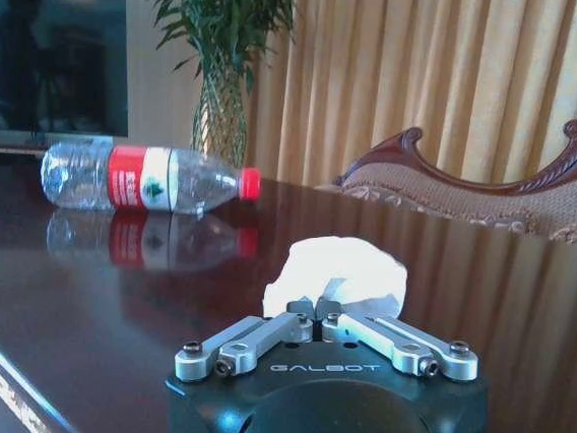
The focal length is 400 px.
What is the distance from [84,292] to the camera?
0.238 m

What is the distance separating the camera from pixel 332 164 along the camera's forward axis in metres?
2.523

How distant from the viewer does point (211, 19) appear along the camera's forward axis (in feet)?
6.064

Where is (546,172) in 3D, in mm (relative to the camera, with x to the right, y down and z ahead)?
(917, -157, 1395)

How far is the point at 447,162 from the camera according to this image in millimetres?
2083

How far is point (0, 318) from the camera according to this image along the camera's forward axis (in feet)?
0.683

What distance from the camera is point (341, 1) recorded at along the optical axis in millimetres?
2275

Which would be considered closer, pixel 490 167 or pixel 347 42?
pixel 490 167

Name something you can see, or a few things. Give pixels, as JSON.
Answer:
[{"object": "crumpled white paper scrap", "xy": [337, 273]}]

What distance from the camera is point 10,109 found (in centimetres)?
210.1

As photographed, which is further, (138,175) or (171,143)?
(171,143)

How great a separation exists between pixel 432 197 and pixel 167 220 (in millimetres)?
1367

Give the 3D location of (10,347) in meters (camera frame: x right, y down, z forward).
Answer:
(-0.130, 0.061, 0.186)

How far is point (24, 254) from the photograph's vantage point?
0.287 meters

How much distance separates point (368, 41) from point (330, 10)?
314 mm

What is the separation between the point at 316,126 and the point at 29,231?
7.423 ft

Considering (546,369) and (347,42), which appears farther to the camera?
(347,42)

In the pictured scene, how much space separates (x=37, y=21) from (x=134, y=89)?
62.1 cm
